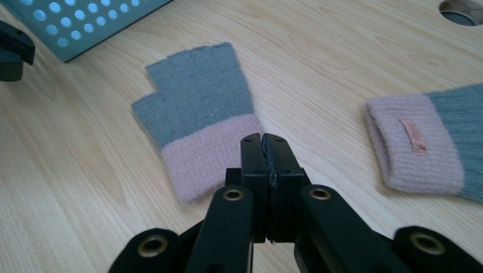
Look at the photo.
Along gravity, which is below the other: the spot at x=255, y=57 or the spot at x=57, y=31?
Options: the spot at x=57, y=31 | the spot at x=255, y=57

the spot at x=255, y=57

